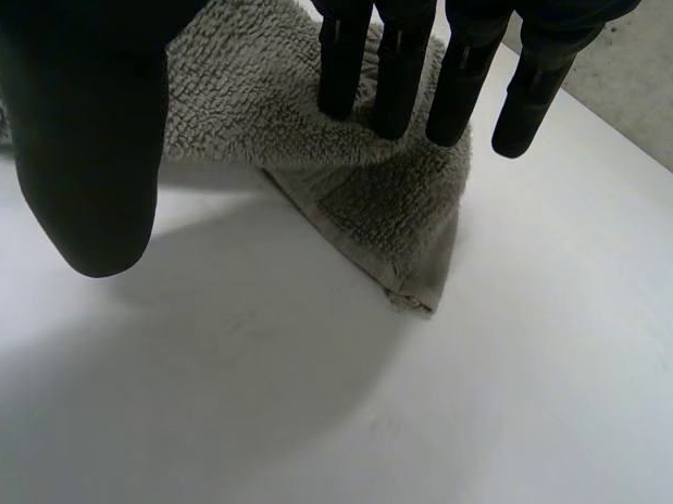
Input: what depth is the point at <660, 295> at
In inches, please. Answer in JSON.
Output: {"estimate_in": 10.5}
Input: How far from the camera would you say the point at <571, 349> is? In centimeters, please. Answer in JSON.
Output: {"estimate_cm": 19.2}
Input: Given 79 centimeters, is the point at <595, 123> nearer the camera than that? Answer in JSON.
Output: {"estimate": true}
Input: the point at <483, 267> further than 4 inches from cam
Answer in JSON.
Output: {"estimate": true}
